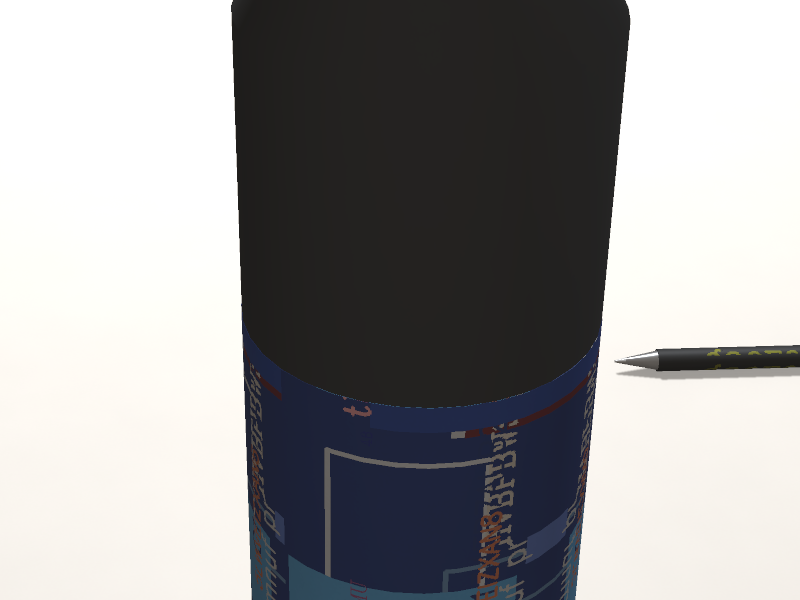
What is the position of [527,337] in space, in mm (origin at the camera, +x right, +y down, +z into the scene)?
(28, 8, 382)

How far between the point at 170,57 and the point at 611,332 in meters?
0.335

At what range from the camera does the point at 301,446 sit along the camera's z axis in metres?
0.403

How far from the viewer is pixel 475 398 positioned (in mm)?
385

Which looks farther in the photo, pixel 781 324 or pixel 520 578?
pixel 781 324

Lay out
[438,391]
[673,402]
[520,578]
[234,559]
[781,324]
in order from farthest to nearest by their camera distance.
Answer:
[781,324] → [673,402] → [234,559] → [520,578] → [438,391]

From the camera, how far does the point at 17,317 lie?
27.51 inches

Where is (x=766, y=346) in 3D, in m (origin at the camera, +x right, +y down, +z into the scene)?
(0.144, 0.018, 0.675)

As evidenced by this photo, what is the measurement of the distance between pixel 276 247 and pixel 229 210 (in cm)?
40.1

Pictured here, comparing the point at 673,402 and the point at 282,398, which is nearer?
the point at 282,398

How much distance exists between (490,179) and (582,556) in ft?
0.831

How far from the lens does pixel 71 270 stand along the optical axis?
73.1cm

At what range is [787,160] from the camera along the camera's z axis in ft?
2.722

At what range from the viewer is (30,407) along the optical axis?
2.120ft

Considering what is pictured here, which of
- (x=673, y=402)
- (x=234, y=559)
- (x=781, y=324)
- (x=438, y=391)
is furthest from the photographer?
(x=781, y=324)

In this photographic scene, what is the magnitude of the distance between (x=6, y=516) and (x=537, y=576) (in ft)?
0.778

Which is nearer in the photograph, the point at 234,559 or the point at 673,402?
the point at 234,559

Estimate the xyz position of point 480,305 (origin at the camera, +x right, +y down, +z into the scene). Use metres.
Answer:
(0.017, 0.001, 0.372)

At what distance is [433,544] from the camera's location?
0.406 m

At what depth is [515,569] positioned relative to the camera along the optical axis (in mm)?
419

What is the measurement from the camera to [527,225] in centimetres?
36.6

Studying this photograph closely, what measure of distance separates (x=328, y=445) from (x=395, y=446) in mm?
17

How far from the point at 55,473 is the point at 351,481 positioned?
0.791 ft
